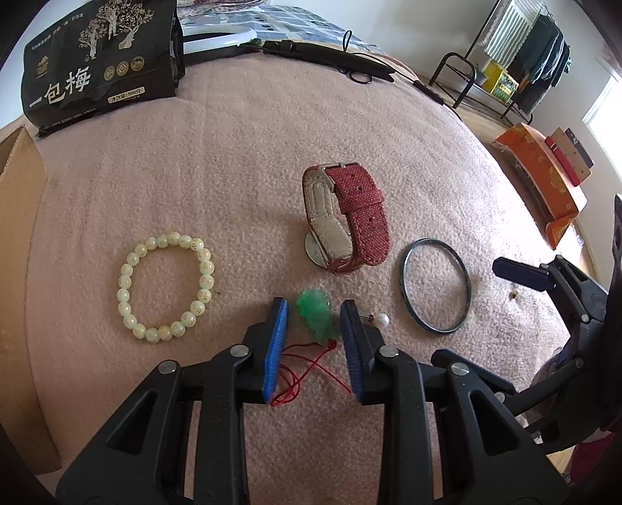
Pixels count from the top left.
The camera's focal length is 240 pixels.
How far away does point (x=130, y=227) sit from the point where this was shot? Report lengths in metres.
Answer: Roughly 0.119 metres from the viewpoint.
Report the depth value at point (x=394, y=98). Report lengths in metres.
Answer: I'd say 0.285 metres.
Calculate the distance from point (x=130, y=227) to point (x=195, y=110). Report lengths in metres.
Answer: I get 0.132 metres.
Tell me how far into the scene point (x=398, y=142) sits, measured from the camera. Report lengths in metres.
Answer: I'd estimate 0.218 metres.
What's the depth of point (x=195, y=110) in this frame? Report lengths in metres.
Answer: Looks like 0.181 metres.
How far away from the viewer does point (x=342, y=136) sit? Report lengths in metres.
Answer: 0.200 metres.
what is distance of point (x=430, y=113) to the camera
Report lengths in metres.
Answer: Approximately 0.292 metres.
